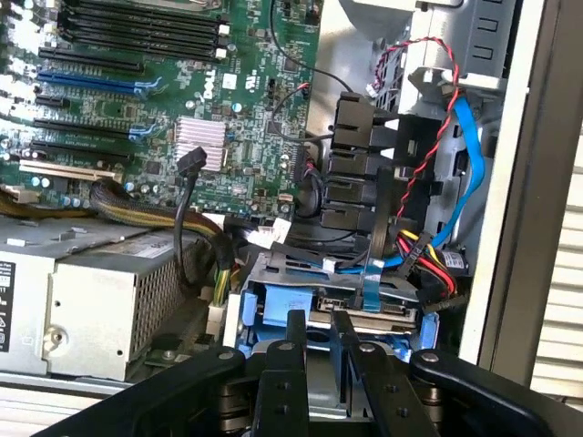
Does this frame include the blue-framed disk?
Yes
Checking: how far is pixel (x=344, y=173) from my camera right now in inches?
10.4 in
